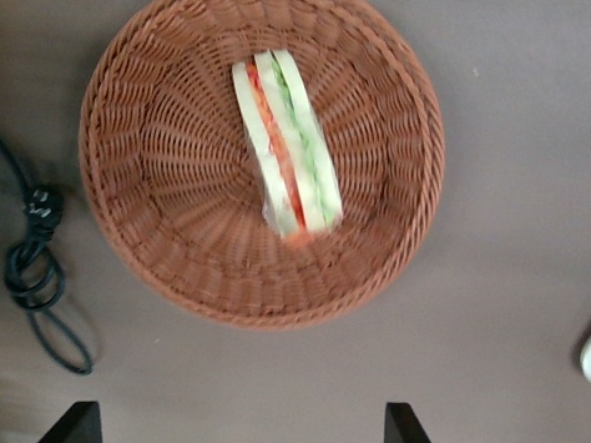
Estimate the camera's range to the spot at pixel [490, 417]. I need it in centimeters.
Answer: 55.2
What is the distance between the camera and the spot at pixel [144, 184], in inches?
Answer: 17.5
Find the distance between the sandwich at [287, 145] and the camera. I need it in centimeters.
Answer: 34.9
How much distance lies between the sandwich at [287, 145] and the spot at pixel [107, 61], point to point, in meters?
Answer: 0.151
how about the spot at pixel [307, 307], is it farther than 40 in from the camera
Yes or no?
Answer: no
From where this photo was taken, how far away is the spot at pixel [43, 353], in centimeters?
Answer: 53.6
